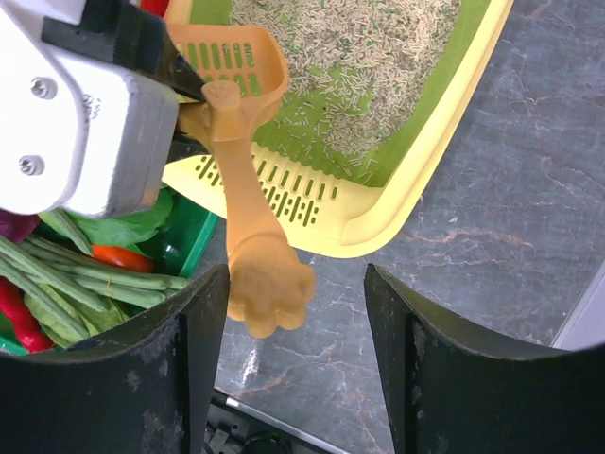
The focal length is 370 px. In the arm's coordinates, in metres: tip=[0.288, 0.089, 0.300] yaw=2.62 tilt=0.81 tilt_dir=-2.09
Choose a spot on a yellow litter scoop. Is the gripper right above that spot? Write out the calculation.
Yellow litter scoop: at (271, 284)
Going straight down, the gripper lands at: (295, 268)
Error right in the image ≈ -0.009 m
Error up in the image ≈ -0.006 m
Image right, in the arm's axes = (cos(yaw), sin(yaw)) = (cos(2.62), sin(2.62)) = (-0.867, 0.498)
Image up, in the arm's axes = (-sin(yaw), cos(yaw)) = (-0.498, -0.867)
Move = error right * image right + error up * image up = -0.009 * (-0.867, 0.498) + (-0.006) * (-0.498, -0.867) = (0.011, 0.001) m
Goal = tip + move = (0.288, 0.089) + (0.011, 0.001) = (0.299, 0.090) m
Distance to move = sqrt(0.011^2 + 0.001^2) = 0.011 m
Lined up (within 0.02 m)? 0.011 < 0.02, so yes
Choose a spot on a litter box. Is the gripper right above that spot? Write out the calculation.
Litter box: at (333, 217)
Going straight down, the gripper lands at: (295, 268)
Error right in the image ≈ 0.033 m
Error up in the image ≈ 0.014 m
Image right, in the arm's axes = (cos(yaw), sin(yaw)) = (cos(2.62), sin(2.62)) = (-0.867, 0.498)
Image up, in the arm's axes = (-sin(yaw), cos(yaw)) = (-0.498, -0.867)
Move = error right * image right + error up * image up = 0.033 * (-0.867, 0.498) + 0.014 * (-0.498, -0.867) = (-0.036, 0.004) m
Goal = tip + move = (0.288, 0.089) + (-0.036, 0.004) = (0.252, 0.093) m
Distance to move = sqrt((-0.036)^2 + 0.004^2) = 0.036 m
Lined up (within 0.02 m)? 0.036 >= 0.02, so no
